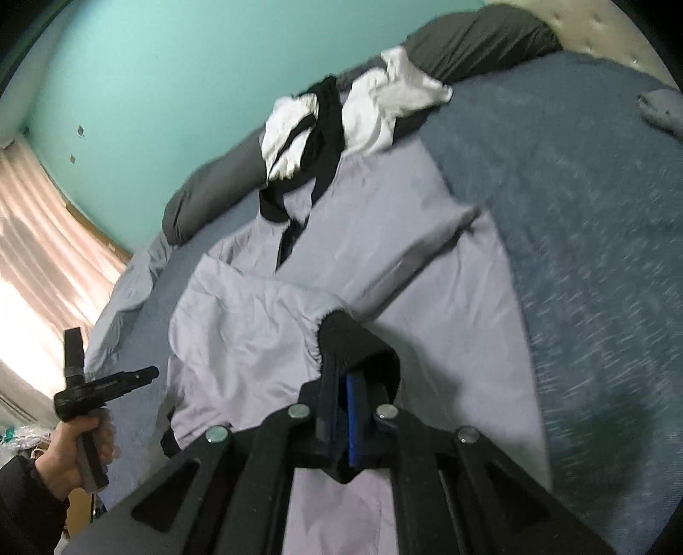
Q1. Can you tell how far point (386, 499) is from the camera (millimetres)? Number only.
A1. 121

Q2. When you look at this picture and think about how far things are from the camera, which would you say is nearer, point (264, 446) or point (454, 229)?
A2. point (264, 446)

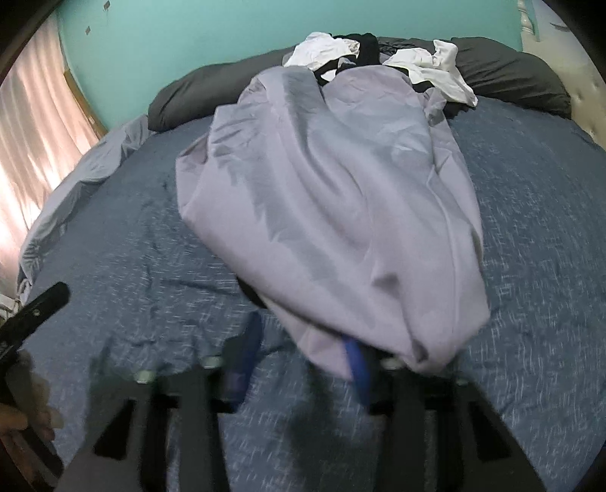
Q3. Can you tell how far point (185, 280) is from the camera (millimetres)? Number only.
A3. 237

Q4. When you look at this picture and think about how far things are from the camera, which would you say is nearer, point (138, 206) or point (166, 312)?
A4. point (166, 312)

